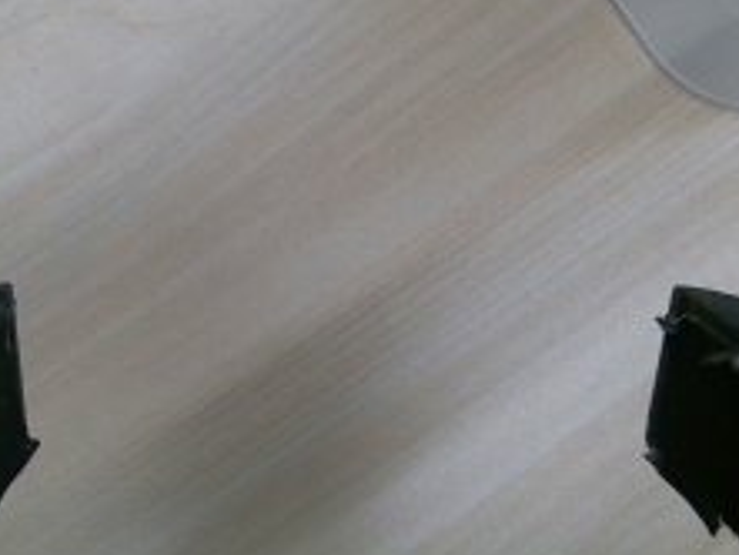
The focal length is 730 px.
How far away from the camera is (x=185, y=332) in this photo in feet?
0.53

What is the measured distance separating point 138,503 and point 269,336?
4.8 cm

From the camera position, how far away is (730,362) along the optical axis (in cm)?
8.6

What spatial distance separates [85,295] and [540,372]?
10.6 centimetres

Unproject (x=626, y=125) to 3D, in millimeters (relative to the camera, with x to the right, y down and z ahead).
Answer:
(61, -37, 184)

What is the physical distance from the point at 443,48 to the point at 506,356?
0.07 metres

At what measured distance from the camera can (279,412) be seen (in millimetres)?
164

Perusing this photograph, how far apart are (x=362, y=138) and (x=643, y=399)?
89mm

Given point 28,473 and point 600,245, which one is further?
point 600,245

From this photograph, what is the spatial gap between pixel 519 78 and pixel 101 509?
0.461ft

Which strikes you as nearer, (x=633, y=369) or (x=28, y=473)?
(x=28, y=473)

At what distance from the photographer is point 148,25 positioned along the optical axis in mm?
168

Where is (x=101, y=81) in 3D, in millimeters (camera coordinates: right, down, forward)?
(-63, -46, 165)

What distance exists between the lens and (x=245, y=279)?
0.17 meters

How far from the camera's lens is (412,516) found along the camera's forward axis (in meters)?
0.17

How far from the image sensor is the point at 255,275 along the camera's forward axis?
0.17 m

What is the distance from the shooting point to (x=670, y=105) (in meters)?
0.19

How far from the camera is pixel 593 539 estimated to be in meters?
0.17

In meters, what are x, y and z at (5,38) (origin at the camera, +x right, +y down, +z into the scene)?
(-0.086, -0.057, 0.162)

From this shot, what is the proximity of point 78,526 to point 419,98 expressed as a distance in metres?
0.13
